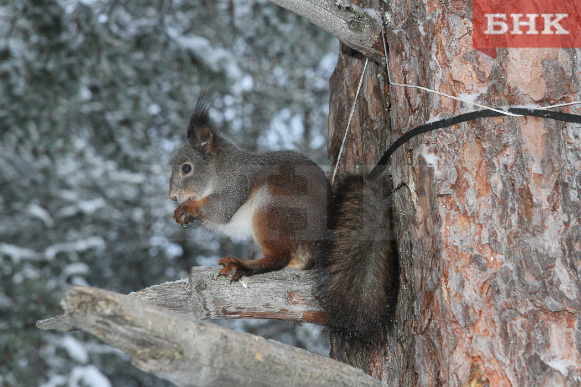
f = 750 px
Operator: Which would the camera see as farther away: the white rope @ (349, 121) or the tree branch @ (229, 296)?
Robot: the white rope
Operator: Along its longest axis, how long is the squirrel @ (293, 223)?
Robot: 21.0 centimetres
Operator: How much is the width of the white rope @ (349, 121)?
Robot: 0.3 centimetres
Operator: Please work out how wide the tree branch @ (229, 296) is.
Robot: 4.0 centimetres
